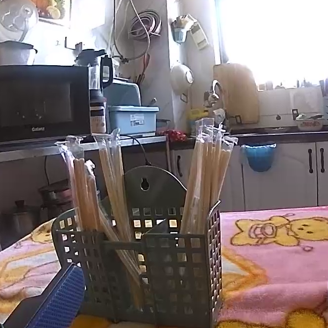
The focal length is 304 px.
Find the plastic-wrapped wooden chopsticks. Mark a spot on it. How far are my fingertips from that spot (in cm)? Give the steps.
Where the fingertips would meet: at (209, 268), depth ≈ 12.9 cm
Plastic-wrapped wooden chopsticks: at (205, 175), depth ≈ 32.0 cm
Forward = object depth - fingertip depth = 32.0 - 12.9 = 19.1 cm
Right of the fingertips ≈ -0.2 cm
Down from the fingertips ≈ -4.6 cm
Total distance = √(forward² + right² + down²) = √(19.1² + (-0.2)² + (-4.6)²) = 19.6 cm
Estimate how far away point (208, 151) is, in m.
0.324
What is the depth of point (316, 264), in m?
0.398
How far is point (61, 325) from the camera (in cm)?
8.6
